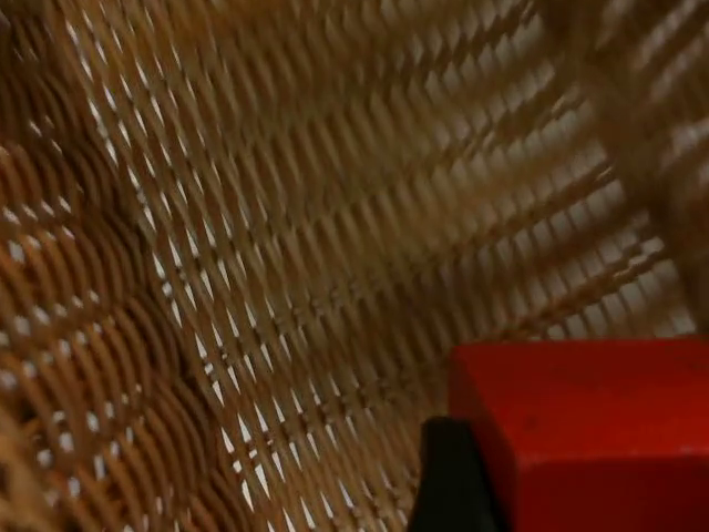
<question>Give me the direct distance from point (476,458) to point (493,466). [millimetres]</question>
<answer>4 mm</answer>
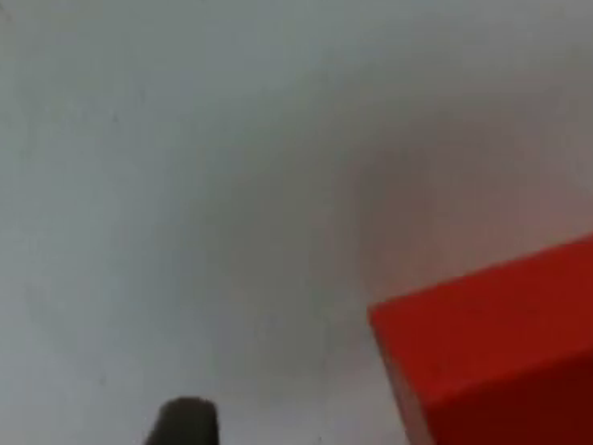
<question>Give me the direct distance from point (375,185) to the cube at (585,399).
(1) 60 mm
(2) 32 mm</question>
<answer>1</answer>
